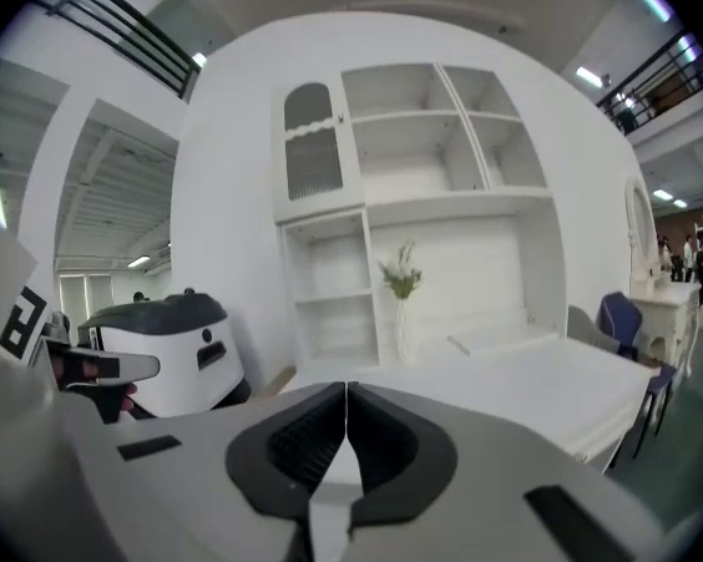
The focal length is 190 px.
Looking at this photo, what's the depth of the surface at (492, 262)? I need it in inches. 28.6 in.
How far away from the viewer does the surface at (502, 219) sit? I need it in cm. 71.4 cm.
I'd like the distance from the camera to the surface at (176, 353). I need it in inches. 16.9 in.
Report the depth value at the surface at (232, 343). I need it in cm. 73.4 cm.
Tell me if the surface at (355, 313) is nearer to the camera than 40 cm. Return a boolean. False
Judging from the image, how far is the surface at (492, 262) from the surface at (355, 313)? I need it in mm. 651 mm.
